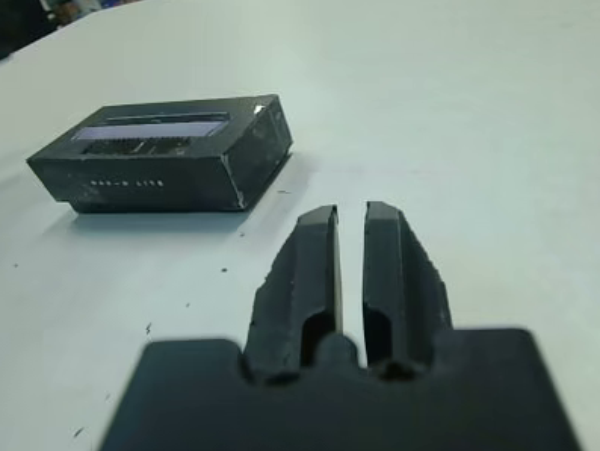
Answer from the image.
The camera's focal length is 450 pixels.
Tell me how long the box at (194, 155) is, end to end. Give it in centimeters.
12.5
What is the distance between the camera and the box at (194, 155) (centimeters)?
18.1
